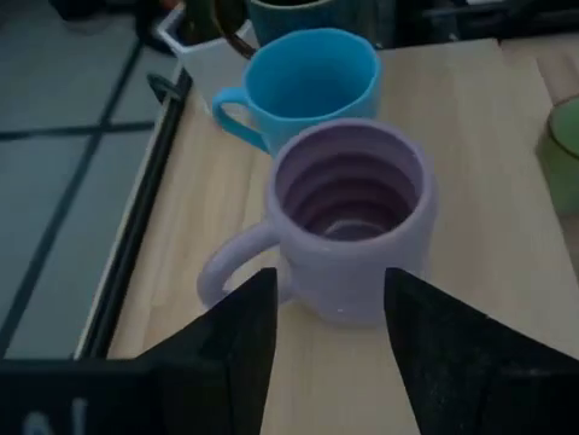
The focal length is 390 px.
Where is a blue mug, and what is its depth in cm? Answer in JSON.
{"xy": [311, 82], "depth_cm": 29.6}
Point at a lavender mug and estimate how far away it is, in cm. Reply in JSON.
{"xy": [350, 218], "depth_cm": 24.7}
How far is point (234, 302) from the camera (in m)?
0.082
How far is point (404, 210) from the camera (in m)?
0.218
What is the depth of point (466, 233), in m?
0.278
